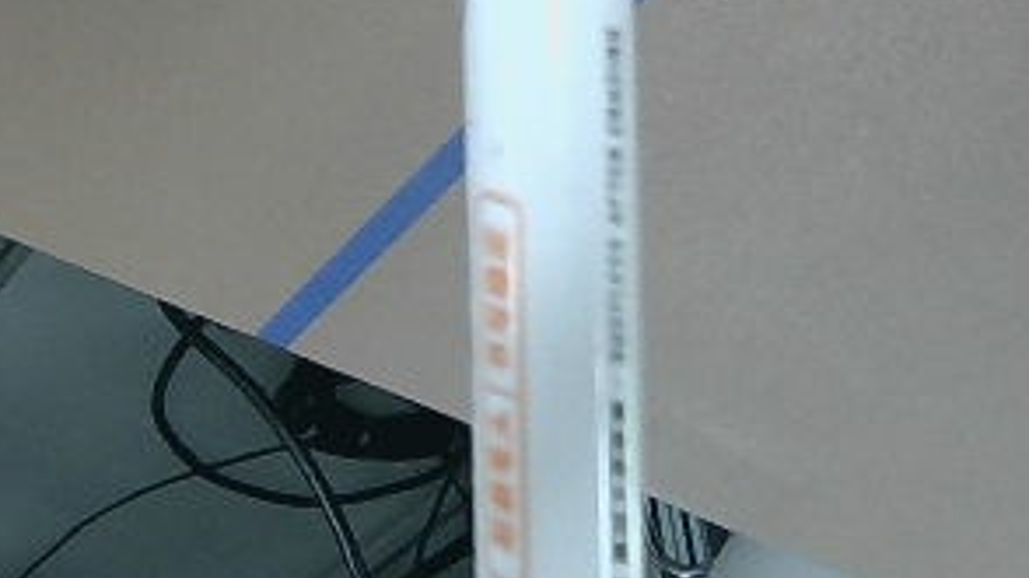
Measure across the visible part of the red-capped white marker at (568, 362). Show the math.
Actual size ≈ 1.3 cm
Opposite edges: (473, 364), (634, 361)
Apparent size = sqrt((634 - 473)^2 + (364 - 361)^2) = 161 px
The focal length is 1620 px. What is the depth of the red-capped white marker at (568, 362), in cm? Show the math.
Depth = focal length * actual size / apparent size = 1620 * 1.3 / 161 = 13.1 cm
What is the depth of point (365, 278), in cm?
43.0
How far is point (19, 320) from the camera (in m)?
1.605
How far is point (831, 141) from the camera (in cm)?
40.6
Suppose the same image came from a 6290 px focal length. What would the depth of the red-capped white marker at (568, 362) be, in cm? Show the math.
Depth = focal length * actual size / apparent size = 6290 * 1.3 / 161 = 50.8 cm
